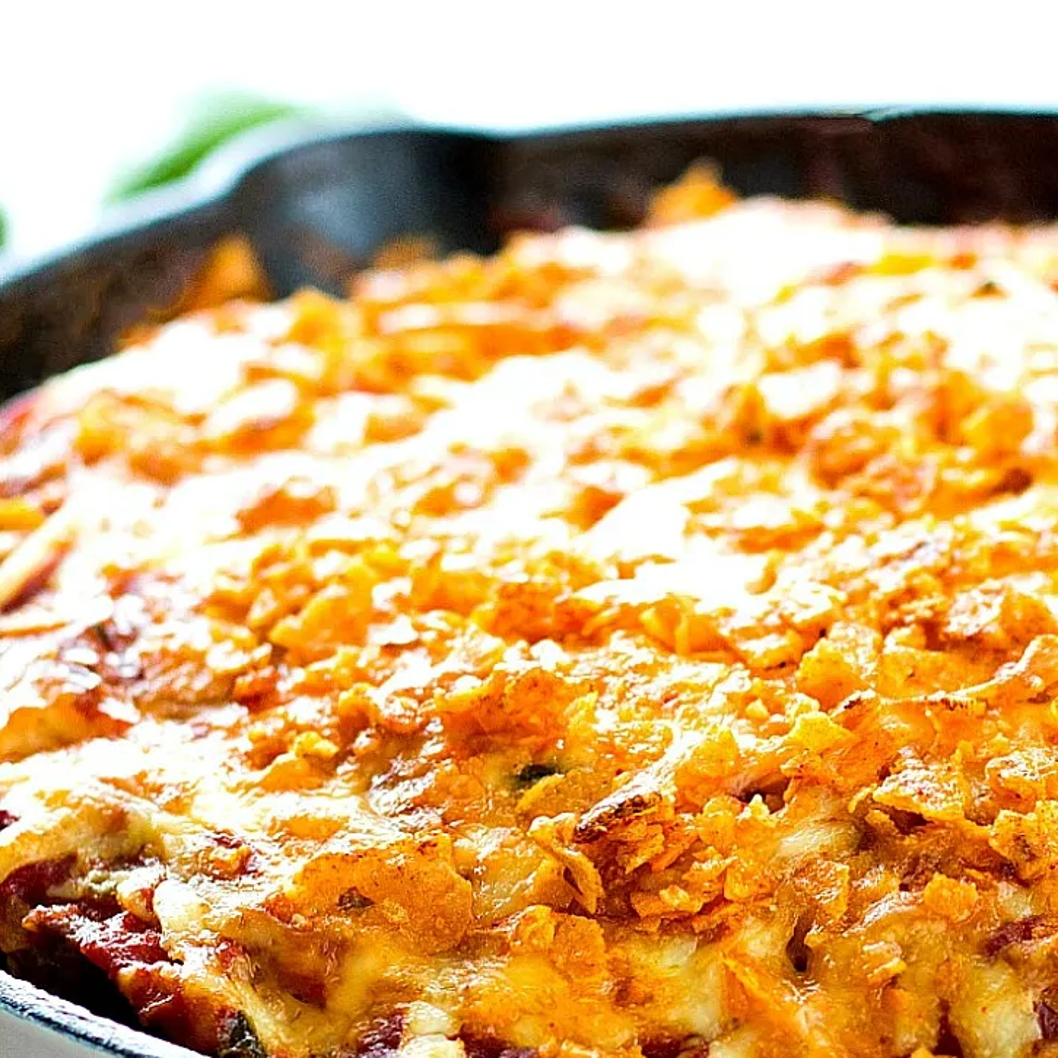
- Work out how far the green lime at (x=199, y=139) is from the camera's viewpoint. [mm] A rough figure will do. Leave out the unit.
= 705
